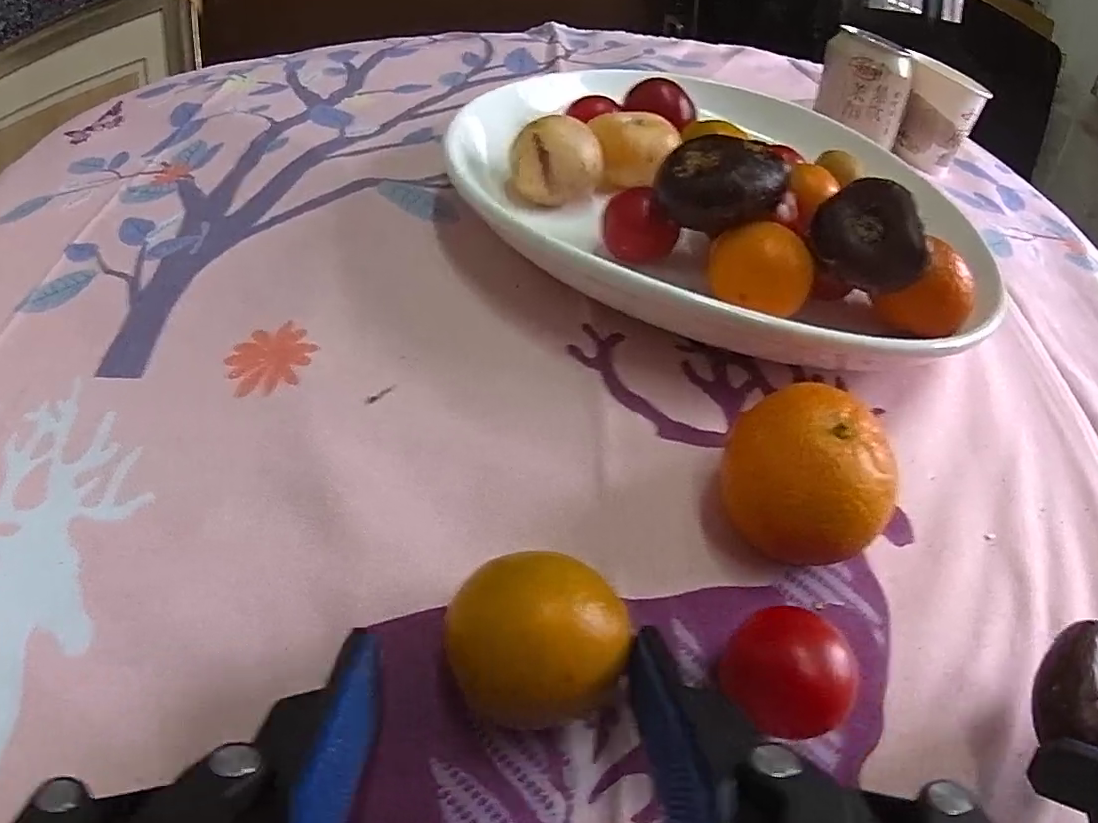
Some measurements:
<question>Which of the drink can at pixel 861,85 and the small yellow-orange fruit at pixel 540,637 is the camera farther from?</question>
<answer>drink can</answer>
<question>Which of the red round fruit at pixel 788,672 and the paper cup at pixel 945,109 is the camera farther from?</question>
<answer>paper cup</answer>
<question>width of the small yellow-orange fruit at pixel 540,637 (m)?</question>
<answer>0.036</answer>
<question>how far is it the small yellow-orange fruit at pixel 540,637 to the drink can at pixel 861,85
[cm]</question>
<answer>42.0</answer>
